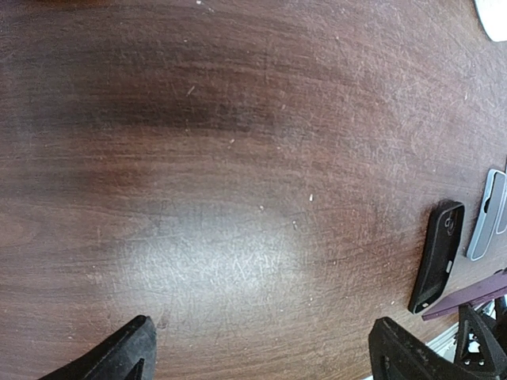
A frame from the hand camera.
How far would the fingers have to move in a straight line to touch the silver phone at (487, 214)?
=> About 419 mm.
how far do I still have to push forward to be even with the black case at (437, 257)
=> Around 163 mm to go.
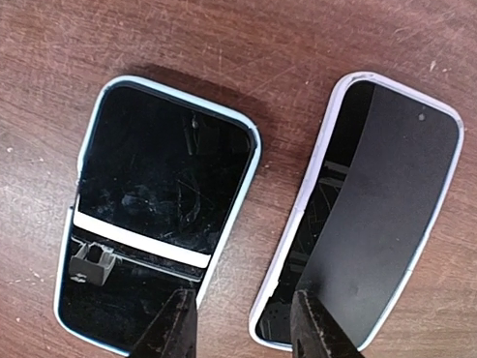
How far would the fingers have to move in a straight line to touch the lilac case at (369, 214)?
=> About 82 mm.
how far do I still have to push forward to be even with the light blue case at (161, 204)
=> Around 54 mm to go.
